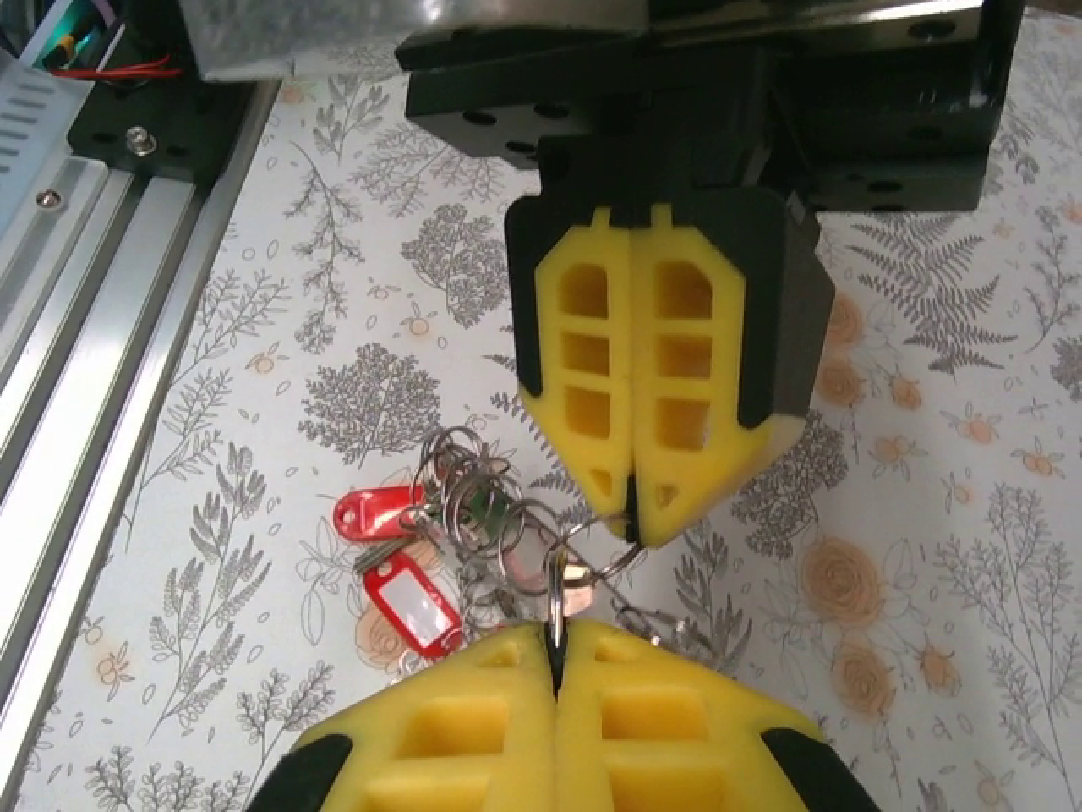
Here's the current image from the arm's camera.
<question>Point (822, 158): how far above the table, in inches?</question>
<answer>7.6</answer>
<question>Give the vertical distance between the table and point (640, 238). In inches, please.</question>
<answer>7.6</answer>
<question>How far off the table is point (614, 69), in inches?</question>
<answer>8.1</answer>
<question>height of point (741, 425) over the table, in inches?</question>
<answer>7.2</answer>
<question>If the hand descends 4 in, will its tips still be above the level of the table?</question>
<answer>Yes</answer>
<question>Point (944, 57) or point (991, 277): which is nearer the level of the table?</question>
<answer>point (991, 277)</answer>
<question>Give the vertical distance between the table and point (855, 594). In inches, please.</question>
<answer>0.0</answer>
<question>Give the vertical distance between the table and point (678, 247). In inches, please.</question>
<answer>7.7</answer>
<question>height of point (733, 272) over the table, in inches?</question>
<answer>7.8</answer>
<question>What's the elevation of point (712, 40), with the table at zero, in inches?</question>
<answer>8.4</answer>
